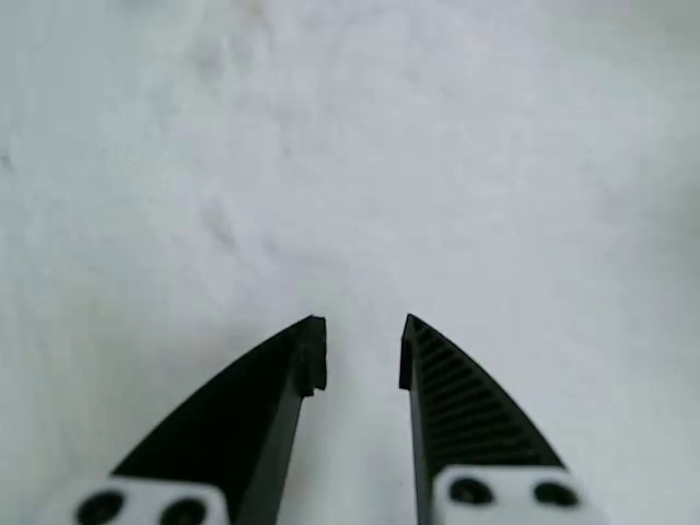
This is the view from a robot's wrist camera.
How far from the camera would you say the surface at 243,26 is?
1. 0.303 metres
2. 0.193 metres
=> 2.
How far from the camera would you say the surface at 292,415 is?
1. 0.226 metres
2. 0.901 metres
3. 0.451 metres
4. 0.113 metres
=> 4.
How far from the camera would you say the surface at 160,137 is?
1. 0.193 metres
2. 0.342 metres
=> 1.
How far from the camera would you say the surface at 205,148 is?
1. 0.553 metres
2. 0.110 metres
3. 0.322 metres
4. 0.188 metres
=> 4.
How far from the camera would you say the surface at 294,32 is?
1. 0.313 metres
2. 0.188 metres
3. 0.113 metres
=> 2.
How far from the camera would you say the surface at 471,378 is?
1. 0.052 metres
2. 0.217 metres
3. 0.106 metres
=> 3.
